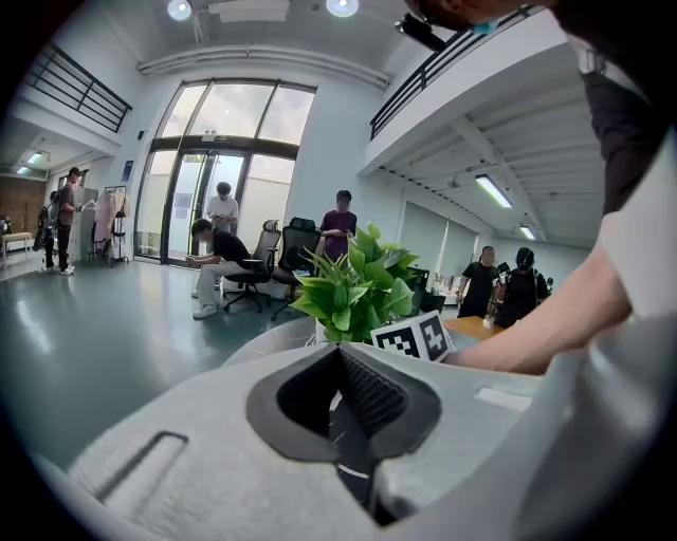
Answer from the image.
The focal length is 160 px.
- How far does the surface at column 252, row 356 lie from the point of view of this shot? Answer in feet. A rough figure will do.
- 1 foot
- What's the depth to the surface at column 202, row 188? Answer in feet. A rough figure will do.
- 8 feet
- I'm checking: the surface at column 459, row 143 further than 4 feet from the camera?
- yep
- Please report the distance between the lens and the surface at column 282, row 191. Answer in feet. A rough figure will do.
- 9 feet
- Estimate depth: the surface at column 407, row 161. Answer in feet. A rough figure will do.
- 8 feet
